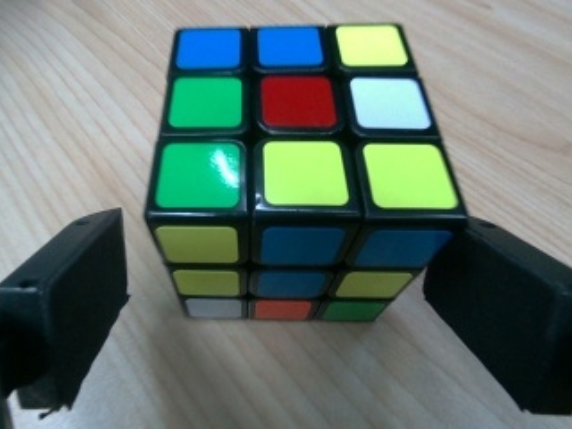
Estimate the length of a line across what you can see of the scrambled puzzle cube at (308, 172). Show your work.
True size ≈ 4.9 cm
Edge pixels: (152, 172), (451, 172)
Apparent size = 451 − 152 = 299 px
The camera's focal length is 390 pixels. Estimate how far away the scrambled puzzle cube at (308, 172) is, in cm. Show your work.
Distance from the camera = focal length × true size ÷ apparent size = 390 × 4.9 ÷ 299 = 6.4 cm
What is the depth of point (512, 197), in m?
0.13
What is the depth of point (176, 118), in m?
0.07
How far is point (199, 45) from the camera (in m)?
0.08
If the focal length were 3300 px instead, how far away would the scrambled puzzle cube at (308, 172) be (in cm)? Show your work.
Distance from the camera = focal length × true size ÷ apparent size = 3300 × 4.9 ÷ 299 = 54.1 cm
